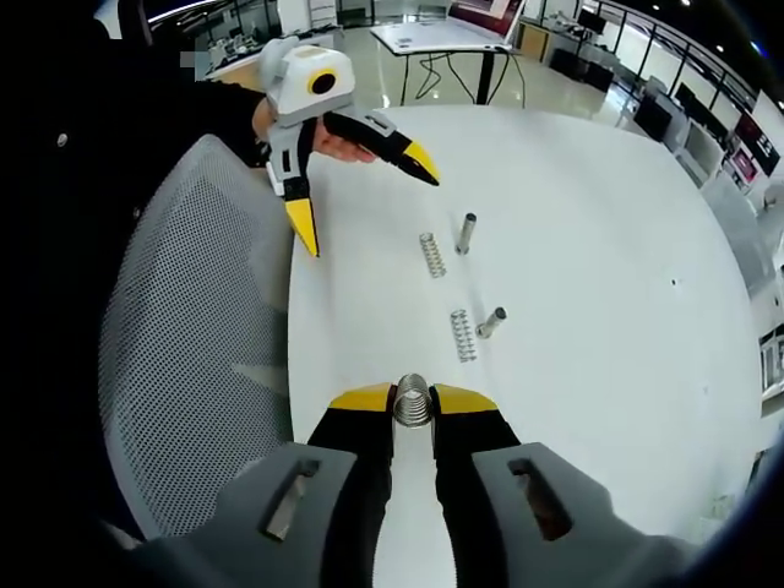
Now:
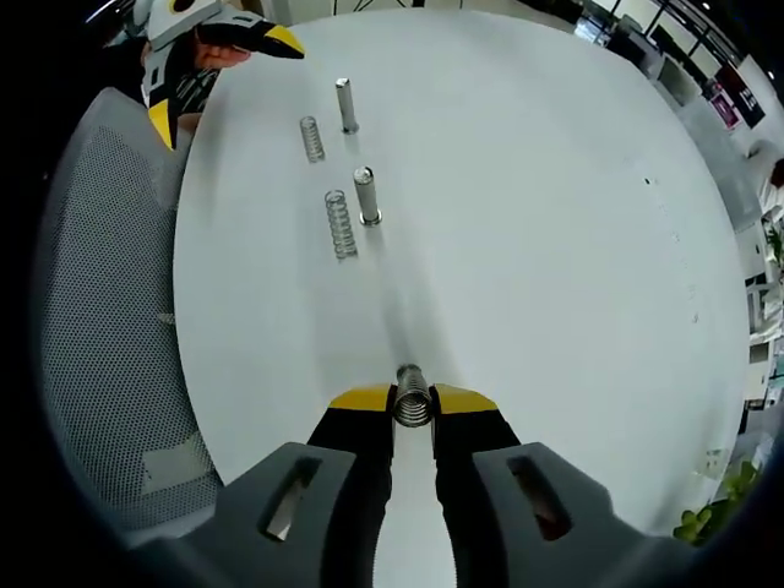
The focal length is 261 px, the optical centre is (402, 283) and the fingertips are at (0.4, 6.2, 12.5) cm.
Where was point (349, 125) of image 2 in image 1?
[462, 247]
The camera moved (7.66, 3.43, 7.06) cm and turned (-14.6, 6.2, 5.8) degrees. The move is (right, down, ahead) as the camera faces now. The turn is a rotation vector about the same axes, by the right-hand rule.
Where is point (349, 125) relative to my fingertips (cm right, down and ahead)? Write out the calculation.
Same point in image 1: (462, 247)
Lens distortion: too large to triangulate
Depth ~ 21.1 cm
Right of the camera ~ -5.0 cm
Down from the camera ~ -15.0 cm
From the fingertips = (right, down, depth) - fingertips = (-5.0, -15.0, 21.1) - (0.4, 6.2, 12.5) = (-5.4, -21.2, 8.6) cm
Between the fingers? no
